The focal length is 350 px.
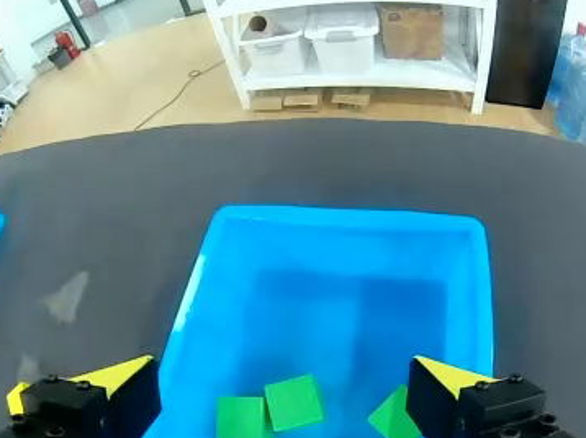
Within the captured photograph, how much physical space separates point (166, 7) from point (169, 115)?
80.95 inches

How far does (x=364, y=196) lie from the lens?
11.80 inches

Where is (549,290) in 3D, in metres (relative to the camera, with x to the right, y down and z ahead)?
(0.200, 0.052, 0.212)

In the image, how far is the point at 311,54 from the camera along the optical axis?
144.9 centimetres

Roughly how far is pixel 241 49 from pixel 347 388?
170.9 centimetres

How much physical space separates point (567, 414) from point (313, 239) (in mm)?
226

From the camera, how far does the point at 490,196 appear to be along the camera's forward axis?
0.27 metres

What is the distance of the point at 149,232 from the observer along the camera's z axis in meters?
0.33

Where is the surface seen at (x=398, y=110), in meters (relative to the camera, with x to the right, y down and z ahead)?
(0.459, -0.483, 1.420)

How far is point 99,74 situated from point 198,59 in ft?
4.03

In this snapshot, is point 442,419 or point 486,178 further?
point 486,178

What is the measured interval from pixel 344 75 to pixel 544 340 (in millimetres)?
1400

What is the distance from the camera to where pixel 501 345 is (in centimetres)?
20.0

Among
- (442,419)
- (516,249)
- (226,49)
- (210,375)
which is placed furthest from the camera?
(226,49)

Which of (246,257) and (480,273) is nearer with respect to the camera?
(480,273)

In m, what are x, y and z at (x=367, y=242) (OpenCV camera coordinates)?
(0.046, 0.015, 0.212)

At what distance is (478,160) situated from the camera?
0.30 m

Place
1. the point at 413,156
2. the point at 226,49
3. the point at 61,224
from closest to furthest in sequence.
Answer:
the point at 413,156
the point at 61,224
the point at 226,49

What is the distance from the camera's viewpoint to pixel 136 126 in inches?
72.30

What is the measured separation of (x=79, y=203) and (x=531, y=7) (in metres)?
1.55

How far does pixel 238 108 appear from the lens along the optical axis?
168.4cm

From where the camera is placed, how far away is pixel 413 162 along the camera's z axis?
31.3 cm

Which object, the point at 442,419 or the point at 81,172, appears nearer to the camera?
the point at 442,419
